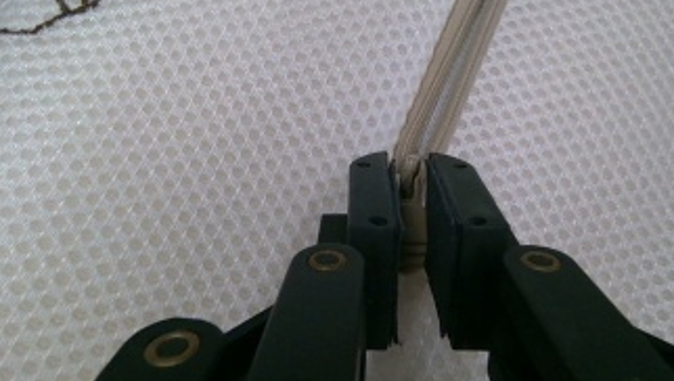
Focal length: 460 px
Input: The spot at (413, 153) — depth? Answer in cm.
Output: approximately 10.9 centimeters
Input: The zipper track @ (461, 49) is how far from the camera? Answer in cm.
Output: approximately 12.7 centimeters
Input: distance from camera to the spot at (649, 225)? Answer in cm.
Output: approximately 11.7 centimeters
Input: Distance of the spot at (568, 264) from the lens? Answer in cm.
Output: approximately 6.6 centimeters
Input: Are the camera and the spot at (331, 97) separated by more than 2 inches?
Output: yes
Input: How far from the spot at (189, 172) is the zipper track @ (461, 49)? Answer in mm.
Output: approximately 82 millimeters
